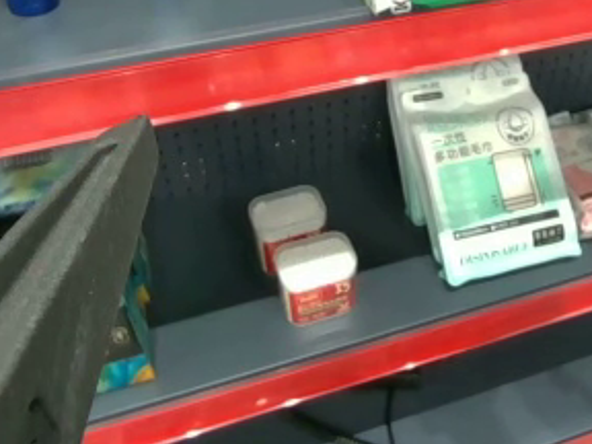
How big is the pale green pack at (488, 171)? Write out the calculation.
Physical size ≈ 22.7 cm
Endpoints: (467, 87), (513, 268)
Apparent size = √((513 − 467)² + (268 − 87)²) = 187 px
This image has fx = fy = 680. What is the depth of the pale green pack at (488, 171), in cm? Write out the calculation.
Depth = focal length × physical size ÷ apparent size = 680 × 22.7 ÷ 187 = 82.5 cm
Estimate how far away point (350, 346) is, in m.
0.782
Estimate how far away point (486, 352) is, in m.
1.177
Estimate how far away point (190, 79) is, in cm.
44.5
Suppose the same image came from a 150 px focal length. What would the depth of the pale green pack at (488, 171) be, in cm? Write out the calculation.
Depth = focal length × physical size ÷ apparent size = 150 × 22.7 ÷ 187 = 18.2 cm
